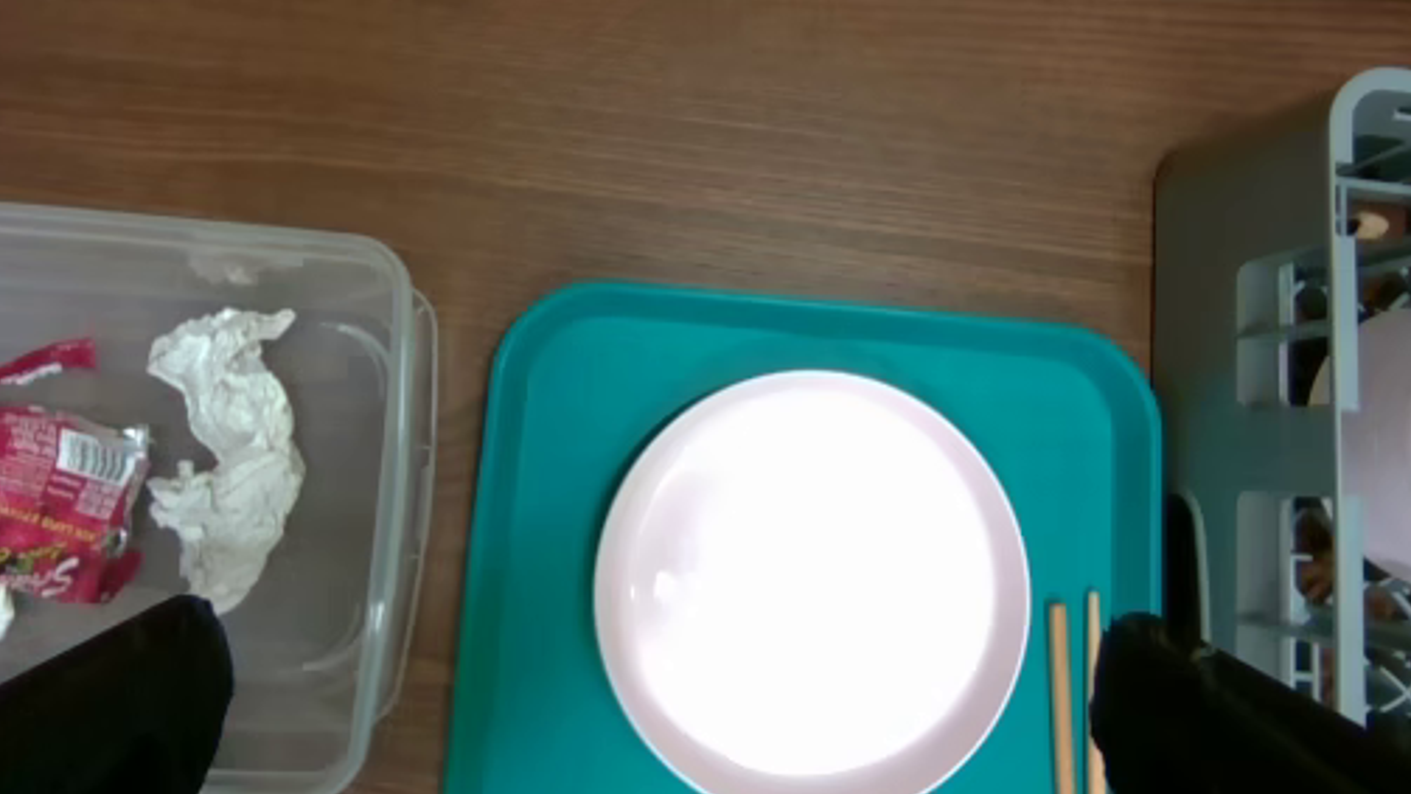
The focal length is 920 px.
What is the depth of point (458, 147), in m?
0.426
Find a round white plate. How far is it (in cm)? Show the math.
Location: (814, 573)
Endpoints: (596, 597), (1028, 597)
Apparent size = 1028 - 596 = 432 px
Real size ≈ 18.5 cm
Distance from the camera = focal length × real size / apparent size = 920 × 18.5 / 432 = 39.4 cm
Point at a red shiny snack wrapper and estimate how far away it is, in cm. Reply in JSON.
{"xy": [9, 481], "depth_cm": 36.6}
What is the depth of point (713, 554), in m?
0.399
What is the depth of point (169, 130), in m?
0.417
